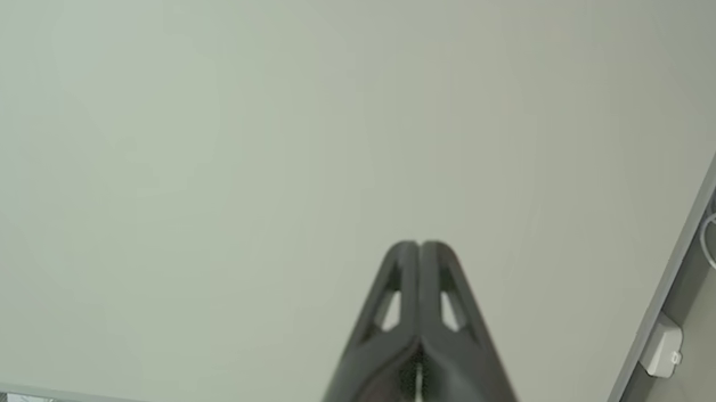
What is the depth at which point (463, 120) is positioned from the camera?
730 mm

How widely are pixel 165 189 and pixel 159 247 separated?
0.327ft

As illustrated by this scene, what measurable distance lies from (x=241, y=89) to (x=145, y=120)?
0.135 metres

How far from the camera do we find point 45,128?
781 millimetres

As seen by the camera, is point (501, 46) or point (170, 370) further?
point (170, 370)

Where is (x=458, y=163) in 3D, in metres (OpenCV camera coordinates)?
(0.136, -0.051, 0.758)

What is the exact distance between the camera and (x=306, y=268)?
85.7cm

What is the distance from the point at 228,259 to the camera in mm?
860

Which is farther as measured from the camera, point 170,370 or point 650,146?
point 170,370

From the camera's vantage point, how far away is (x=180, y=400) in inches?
39.76

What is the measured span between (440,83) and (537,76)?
0.123 metres

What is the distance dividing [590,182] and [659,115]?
125 millimetres

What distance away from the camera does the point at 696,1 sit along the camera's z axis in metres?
0.637

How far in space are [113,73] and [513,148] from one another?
51.7 centimetres

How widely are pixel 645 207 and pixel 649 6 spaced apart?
0.278 meters

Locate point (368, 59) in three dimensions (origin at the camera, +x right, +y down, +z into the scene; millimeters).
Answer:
(13, -174, 705)

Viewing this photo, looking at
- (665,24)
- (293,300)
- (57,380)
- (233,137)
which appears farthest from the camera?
(57,380)

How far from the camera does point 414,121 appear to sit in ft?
2.415

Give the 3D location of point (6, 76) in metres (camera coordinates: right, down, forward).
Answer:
(-0.438, -0.154, 0.752)

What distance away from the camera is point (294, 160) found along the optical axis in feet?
2.545

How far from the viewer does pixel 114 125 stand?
0.774 m

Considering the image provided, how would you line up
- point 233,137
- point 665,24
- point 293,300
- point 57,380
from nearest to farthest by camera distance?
point 665,24, point 233,137, point 293,300, point 57,380

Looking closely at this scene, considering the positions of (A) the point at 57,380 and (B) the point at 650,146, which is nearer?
(B) the point at 650,146
